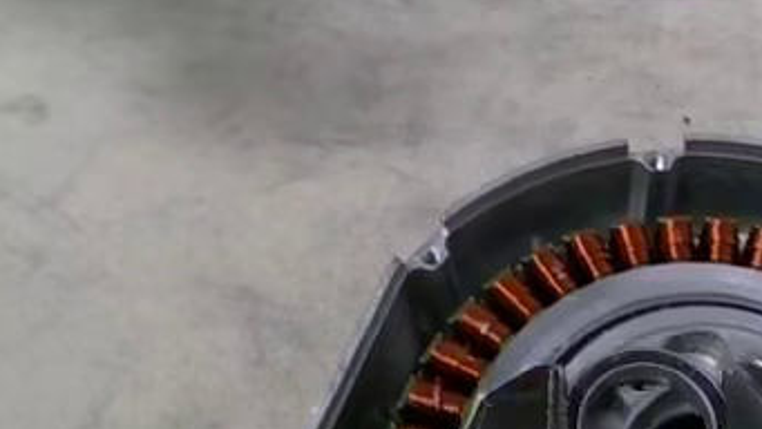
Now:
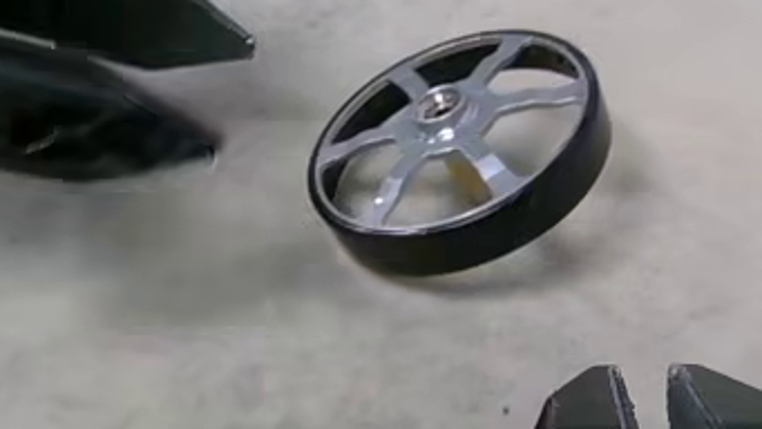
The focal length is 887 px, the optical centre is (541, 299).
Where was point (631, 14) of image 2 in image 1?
out of view
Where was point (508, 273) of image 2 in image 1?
out of view
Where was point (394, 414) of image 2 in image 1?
[546, 119]
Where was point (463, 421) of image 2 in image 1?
[633, 130]
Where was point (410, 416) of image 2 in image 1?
[565, 122]
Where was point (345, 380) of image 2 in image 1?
[484, 79]
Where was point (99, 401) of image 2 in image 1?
[189, 90]
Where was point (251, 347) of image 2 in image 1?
[368, 38]
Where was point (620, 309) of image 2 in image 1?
out of view
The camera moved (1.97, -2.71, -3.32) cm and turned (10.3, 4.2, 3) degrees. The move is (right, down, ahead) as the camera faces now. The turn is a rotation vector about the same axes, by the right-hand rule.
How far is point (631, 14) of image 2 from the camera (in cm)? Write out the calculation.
In image 1: out of view, so can't triangulate
Depth ≈ 29.0 cm
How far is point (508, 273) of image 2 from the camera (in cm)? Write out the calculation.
In image 1: out of view, so can't triangulate
Depth ≈ 21.1 cm
